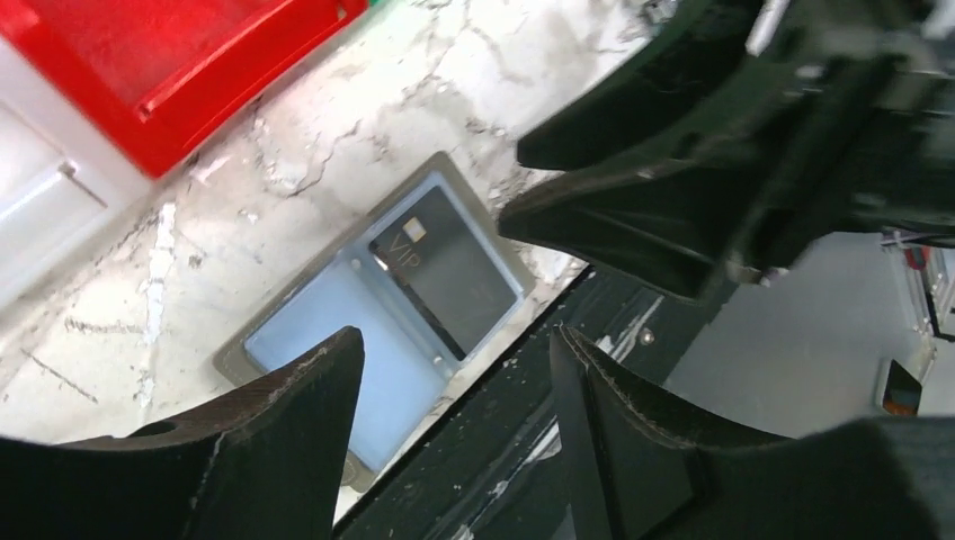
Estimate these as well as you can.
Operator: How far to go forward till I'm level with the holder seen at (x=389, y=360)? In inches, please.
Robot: around 1.8 in
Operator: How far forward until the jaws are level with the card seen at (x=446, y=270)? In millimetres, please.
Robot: around 94 mm
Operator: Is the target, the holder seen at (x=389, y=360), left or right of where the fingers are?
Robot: left
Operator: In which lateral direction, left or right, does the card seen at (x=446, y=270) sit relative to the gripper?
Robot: left
